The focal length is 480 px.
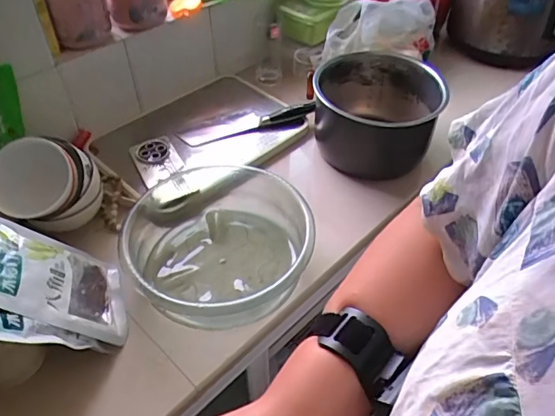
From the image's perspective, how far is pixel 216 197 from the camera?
2.675ft

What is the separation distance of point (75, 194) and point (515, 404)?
2.153 feet

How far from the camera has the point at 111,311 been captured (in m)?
0.662

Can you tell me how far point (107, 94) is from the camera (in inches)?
36.59

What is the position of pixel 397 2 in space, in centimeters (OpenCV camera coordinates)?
(26.8, -46.0, 106.7)

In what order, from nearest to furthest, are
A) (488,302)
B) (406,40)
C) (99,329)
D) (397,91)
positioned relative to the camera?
(488,302) < (99,329) < (397,91) < (406,40)

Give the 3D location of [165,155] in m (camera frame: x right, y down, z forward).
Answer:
(-0.204, -0.096, 0.869)

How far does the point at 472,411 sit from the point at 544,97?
16.5 cm

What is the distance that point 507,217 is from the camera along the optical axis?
25.5 cm

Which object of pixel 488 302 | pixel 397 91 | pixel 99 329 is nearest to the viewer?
pixel 488 302

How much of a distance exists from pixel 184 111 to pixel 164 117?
4.8cm

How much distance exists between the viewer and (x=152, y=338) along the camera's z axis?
647 millimetres

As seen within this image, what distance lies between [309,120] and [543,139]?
2.413 feet

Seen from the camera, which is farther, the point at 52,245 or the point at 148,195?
the point at 148,195

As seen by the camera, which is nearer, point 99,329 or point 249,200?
point 99,329

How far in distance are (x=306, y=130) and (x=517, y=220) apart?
72.3cm

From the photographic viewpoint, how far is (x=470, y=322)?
0.206 m

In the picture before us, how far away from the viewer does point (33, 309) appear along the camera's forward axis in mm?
552

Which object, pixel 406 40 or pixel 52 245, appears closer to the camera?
pixel 52 245

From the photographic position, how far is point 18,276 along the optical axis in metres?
0.558

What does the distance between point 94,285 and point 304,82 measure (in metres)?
0.648

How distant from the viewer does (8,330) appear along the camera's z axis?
508 millimetres

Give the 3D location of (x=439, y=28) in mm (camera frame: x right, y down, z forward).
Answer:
(465, -513, 1363)
